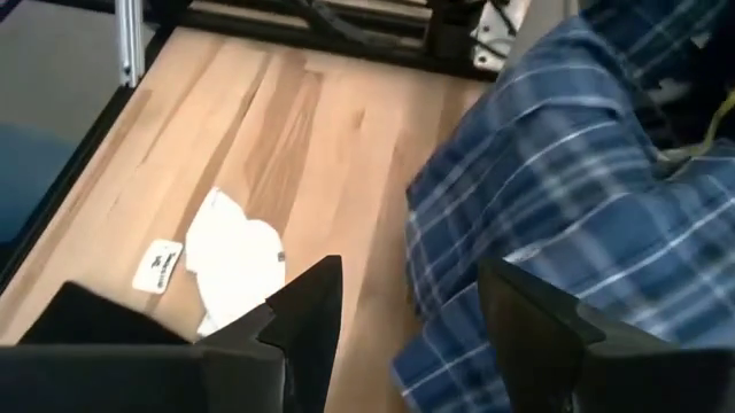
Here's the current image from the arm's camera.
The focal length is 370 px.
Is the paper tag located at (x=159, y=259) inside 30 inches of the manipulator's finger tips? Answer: Yes
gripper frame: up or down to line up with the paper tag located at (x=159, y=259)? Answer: Down
